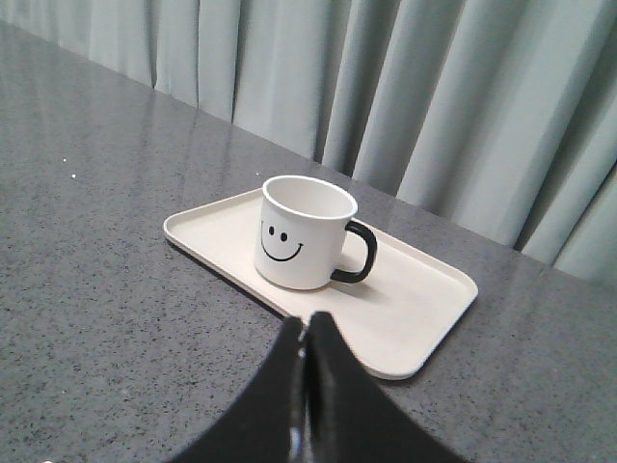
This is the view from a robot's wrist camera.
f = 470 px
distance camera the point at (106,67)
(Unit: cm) 106.8 cm.
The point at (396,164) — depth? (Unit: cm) 76.1 cm.
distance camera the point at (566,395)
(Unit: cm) 41.4 cm.
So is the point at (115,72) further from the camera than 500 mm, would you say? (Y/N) Y.
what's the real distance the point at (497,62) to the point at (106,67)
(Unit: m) 0.834 m.
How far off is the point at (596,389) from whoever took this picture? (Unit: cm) 42.9 cm.
